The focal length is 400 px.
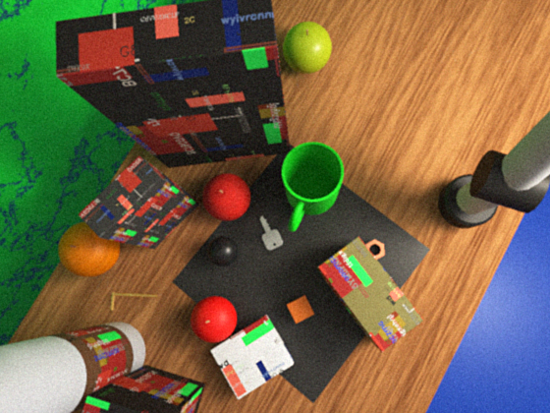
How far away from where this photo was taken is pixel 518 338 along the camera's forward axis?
3.613ft

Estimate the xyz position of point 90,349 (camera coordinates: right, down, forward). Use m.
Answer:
(-0.205, 0.160, 0.445)

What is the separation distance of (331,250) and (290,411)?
229 mm

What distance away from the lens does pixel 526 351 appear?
1.093 metres

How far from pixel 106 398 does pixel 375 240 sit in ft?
1.255

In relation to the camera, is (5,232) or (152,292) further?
(5,232)

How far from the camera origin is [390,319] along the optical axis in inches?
18.88

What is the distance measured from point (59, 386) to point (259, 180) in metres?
0.358

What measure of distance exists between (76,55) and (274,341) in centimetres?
39.7

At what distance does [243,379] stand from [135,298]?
19.8cm

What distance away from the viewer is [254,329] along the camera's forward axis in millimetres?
536

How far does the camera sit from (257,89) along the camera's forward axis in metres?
0.403

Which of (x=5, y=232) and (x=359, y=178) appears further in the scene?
(x=5, y=232)

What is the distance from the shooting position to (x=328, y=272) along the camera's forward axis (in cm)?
49.6

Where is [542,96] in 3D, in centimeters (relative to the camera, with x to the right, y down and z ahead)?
(40.2, -16.4, 59.3)

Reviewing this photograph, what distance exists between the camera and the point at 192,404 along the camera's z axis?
19.91 inches

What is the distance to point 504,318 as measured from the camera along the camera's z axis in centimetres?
111.4

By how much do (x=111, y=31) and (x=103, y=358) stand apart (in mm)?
347

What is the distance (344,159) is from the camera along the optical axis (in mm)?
599

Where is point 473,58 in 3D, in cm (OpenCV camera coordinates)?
(30.6, -22.7, 61.2)
